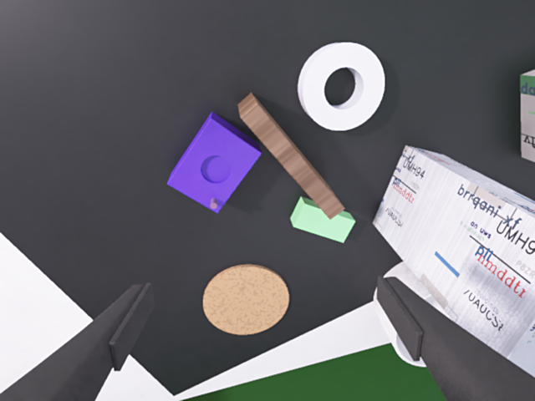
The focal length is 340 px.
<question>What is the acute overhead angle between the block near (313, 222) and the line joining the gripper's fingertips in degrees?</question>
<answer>24°</answer>
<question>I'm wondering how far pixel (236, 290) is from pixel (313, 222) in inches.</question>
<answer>4 inches</answer>
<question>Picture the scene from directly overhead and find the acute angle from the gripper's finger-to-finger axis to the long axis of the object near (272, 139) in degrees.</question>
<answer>51°</answer>
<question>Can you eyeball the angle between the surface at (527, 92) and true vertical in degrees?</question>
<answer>0°</answer>
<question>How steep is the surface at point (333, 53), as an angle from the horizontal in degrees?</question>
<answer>0°</answer>
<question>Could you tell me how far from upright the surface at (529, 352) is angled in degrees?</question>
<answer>90°</answer>
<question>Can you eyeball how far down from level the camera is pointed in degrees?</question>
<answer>65°</answer>
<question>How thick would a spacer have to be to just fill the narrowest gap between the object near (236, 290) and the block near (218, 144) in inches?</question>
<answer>3 inches</answer>
